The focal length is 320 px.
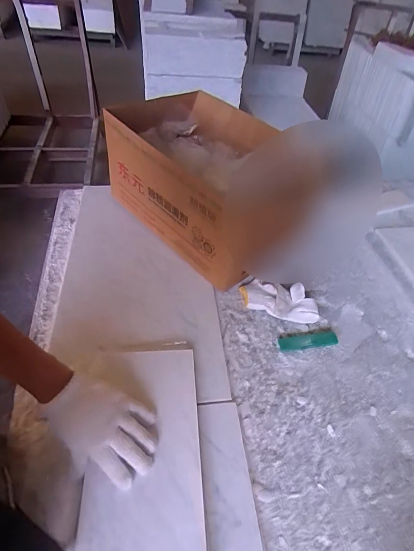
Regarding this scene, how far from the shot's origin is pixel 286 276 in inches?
27.85

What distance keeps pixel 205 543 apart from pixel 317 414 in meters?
0.248

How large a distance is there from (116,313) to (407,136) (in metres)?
2.246

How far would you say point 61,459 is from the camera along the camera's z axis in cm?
43.6

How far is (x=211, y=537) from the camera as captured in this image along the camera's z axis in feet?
1.310

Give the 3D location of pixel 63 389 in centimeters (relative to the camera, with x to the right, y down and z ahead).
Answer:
(-18.1, 14.5, 40.4)

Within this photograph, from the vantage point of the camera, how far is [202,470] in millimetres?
439

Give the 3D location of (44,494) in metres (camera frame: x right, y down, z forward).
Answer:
(-0.211, 0.285, 0.416)

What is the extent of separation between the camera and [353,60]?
2.279m

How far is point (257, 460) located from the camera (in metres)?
0.472

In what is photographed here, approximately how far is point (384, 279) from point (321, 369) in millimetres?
302

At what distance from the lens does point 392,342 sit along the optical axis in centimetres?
62.6

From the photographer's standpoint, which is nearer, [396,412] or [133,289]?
[396,412]

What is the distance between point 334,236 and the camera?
2.611 ft

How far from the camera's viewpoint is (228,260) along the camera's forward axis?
1.958 ft

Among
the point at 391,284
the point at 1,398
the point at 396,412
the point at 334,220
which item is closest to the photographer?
the point at 396,412

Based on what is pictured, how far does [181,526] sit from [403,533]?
11.91 inches

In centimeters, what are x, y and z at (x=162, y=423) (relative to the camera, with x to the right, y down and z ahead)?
(-6.6, 21.9, 47.1)

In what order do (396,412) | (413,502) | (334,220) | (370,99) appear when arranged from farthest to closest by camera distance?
(370,99) → (334,220) → (396,412) → (413,502)

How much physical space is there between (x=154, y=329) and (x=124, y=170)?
362 mm

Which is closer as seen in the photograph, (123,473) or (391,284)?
(123,473)

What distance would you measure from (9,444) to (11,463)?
26 millimetres

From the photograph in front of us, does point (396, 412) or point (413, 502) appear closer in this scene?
point (413, 502)
